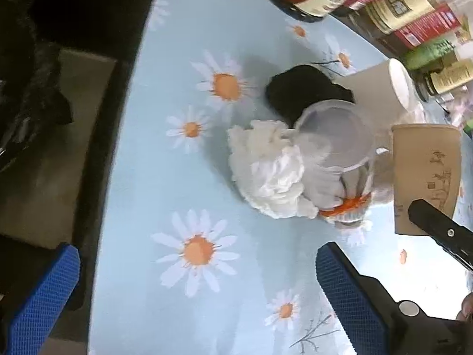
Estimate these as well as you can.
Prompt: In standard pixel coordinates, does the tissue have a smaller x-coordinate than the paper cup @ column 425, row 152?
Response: yes

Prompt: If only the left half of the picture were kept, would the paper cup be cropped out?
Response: yes

